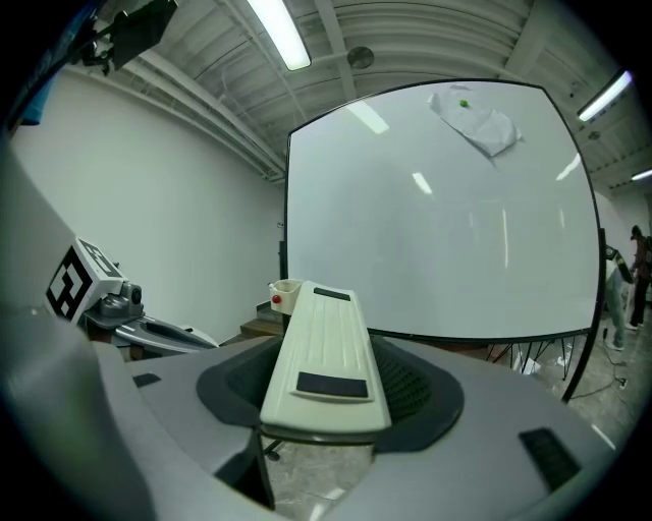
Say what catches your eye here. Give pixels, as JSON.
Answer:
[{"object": "white sheet", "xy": [476, 123]}]

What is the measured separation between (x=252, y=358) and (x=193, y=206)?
2079 millimetres

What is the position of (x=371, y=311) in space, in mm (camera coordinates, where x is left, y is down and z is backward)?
(-140, 165, -471)

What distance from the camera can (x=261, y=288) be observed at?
250.0cm

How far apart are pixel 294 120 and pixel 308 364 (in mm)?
2473

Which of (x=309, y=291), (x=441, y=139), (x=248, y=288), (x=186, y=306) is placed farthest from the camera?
(x=248, y=288)

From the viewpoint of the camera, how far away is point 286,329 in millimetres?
670

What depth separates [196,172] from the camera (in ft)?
4.368

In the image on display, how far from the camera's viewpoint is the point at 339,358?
71mm

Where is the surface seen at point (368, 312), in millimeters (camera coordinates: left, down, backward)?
(-132, 170, -477)

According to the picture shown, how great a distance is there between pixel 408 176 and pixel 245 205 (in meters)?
2.379

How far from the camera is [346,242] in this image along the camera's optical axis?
1.679 feet

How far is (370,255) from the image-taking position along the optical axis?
47.0cm

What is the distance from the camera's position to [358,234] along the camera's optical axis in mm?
489

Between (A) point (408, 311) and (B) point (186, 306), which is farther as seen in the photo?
(B) point (186, 306)

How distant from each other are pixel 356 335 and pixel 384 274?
39.0 centimetres

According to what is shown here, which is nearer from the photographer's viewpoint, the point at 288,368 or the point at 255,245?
the point at 288,368

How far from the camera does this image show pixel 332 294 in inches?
4.64
